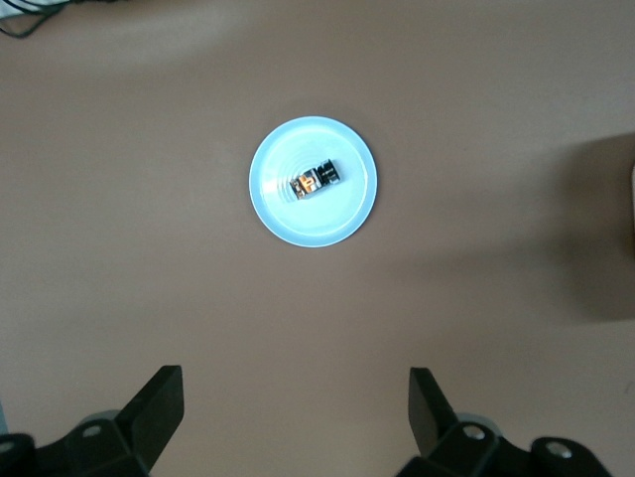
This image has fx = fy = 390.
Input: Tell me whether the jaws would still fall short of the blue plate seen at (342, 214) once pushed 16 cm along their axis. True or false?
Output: true
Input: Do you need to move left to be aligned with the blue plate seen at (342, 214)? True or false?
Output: false
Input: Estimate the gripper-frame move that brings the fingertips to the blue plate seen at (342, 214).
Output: 4.2 cm to the right, 6.9 cm up, 41.0 cm forward
